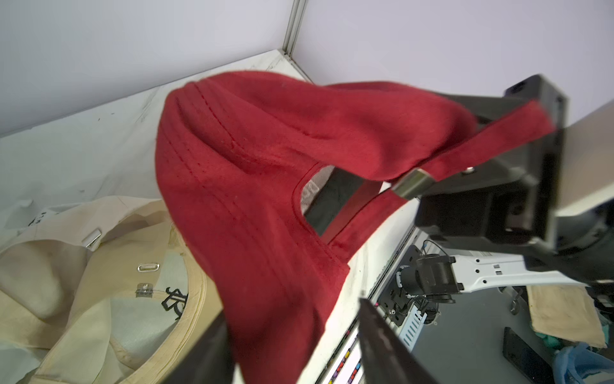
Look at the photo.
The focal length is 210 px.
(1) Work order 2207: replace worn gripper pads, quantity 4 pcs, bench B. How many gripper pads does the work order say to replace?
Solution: The work order says to replace 4 pcs.
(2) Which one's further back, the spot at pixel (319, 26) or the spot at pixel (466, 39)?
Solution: the spot at pixel (319, 26)
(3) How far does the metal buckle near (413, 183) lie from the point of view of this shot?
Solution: 12.5 cm
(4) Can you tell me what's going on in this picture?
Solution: A red fabric item with a strap and metal buckle hangs from a dark gripper above a white table, with beige fabric items lying to the left.
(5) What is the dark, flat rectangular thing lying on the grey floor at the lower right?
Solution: It looks like a smartphone.
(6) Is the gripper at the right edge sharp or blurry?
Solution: Blurry
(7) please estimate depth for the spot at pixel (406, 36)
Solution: 56.1 cm
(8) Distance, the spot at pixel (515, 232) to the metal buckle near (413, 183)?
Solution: 5.9 cm
